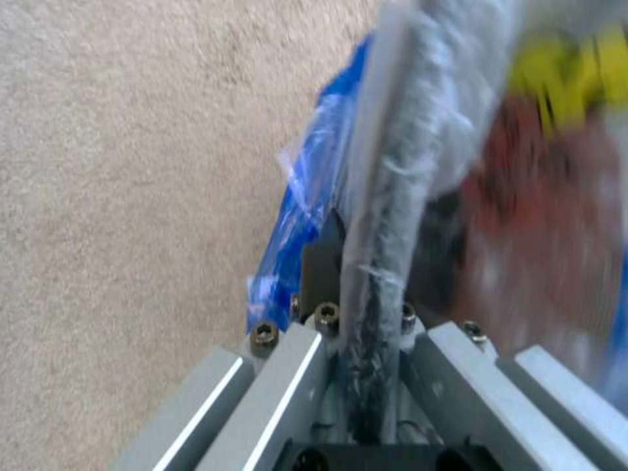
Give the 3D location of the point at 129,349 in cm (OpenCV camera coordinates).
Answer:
(-16.9, 7.9, 28.9)

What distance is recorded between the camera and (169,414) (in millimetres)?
70

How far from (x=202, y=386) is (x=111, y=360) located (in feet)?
0.875

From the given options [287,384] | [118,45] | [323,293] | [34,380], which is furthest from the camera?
[118,45]

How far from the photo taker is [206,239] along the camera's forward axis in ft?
1.032

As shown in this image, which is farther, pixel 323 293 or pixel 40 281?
pixel 40 281

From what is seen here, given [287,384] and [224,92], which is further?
[224,92]

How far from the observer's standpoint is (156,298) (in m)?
0.299

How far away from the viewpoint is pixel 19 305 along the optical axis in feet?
0.878

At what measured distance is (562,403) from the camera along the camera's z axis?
0.069 m

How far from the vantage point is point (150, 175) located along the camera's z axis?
30.3 centimetres

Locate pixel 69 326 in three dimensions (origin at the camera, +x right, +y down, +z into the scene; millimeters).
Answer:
(-214, 61, 277)

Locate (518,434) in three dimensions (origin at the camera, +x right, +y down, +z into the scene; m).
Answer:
(0.040, 0.029, 0.061)

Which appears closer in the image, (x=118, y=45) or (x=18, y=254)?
(x=18, y=254)

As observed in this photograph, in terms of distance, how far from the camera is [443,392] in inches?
3.26

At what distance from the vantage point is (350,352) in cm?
9.0

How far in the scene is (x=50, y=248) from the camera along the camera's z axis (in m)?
0.277

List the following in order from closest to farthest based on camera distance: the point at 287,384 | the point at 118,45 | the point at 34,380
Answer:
the point at 287,384, the point at 34,380, the point at 118,45

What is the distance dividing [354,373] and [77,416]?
29.9cm

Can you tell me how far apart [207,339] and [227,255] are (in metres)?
0.064

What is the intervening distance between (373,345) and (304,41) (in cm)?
32.7

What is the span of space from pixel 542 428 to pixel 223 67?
1.111ft

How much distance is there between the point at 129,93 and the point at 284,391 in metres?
0.310
